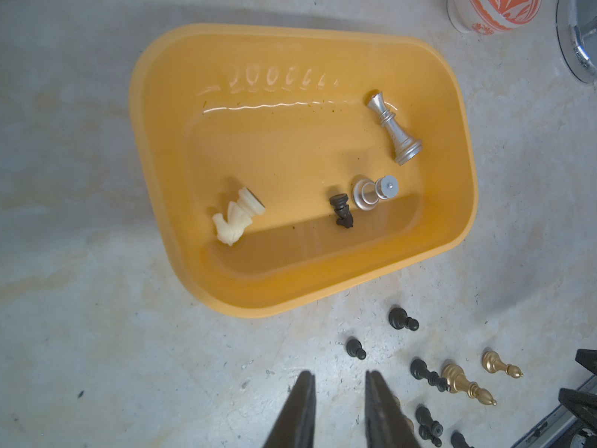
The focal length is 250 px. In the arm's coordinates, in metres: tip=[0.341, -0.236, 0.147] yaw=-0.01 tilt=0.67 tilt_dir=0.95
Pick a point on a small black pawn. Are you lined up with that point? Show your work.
Small black pawn: pixel (355, 352)
Where the gripper would land if it went straight down: (268, 306)
Offset right in the picture ~ 0.078 m
Offset up in the picture ~ -0.044 m
Picture right, in the arm's axes = (cos(yaw), sin(yaw)) = (cos(-0.01), sin(-0.01)) = (1.000, -0.010)
Picture up, in the arm's axes = (-sin(yaw), cos(yaw)) = (0.010, 1.000)
Move = offset right * picture right + offset up * picture up = 0.078 * (1.000, -0.010) + (-0.044) * (0.010, 1.000) = (0.078, -0.045) m
Target = tip + move = (0.341, -0.236) + (0.078, -0.045) = (0.419, -0.281) m
Length of the move = sqrt(0.078**2 + (-0.045)**2) = 0.090 m
Lined up (within 0.02 m)? 0.090 >= 0.02, so no
